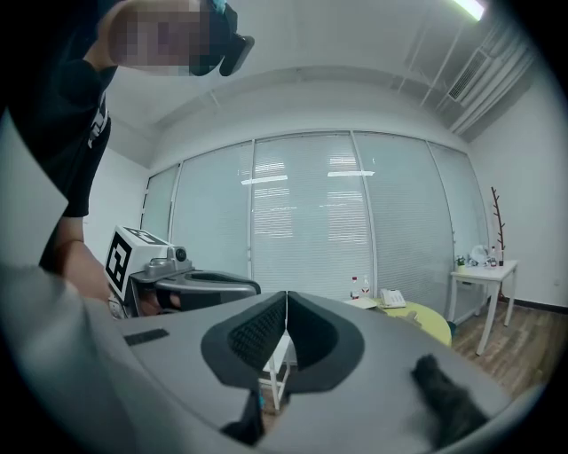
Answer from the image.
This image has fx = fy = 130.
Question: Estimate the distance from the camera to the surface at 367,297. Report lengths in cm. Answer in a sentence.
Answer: That's 83.6 cm.

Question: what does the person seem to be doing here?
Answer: handling a hand-held gripper device

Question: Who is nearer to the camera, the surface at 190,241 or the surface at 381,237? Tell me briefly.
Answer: Going with the surface at 381,237.

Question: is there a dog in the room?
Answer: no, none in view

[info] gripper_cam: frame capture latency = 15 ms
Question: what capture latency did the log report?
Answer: the log reported a frame capture latency of 15 ms.

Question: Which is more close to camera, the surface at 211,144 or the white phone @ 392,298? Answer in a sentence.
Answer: The white phone @ 392,298 is in front.

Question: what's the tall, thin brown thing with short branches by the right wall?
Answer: a coat rack

